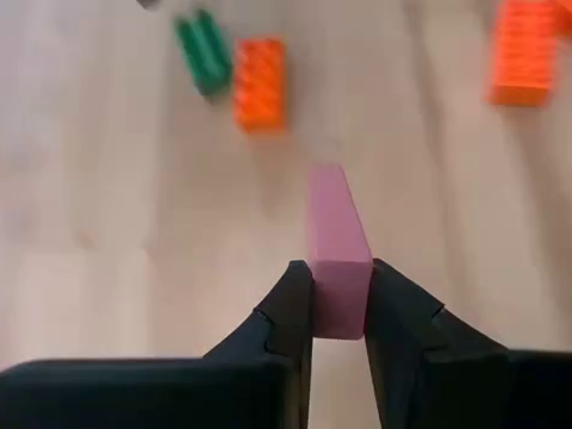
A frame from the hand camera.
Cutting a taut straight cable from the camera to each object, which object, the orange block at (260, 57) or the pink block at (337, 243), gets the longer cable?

the orange block

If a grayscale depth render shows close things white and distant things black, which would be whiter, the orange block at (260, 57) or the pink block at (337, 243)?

the pink block

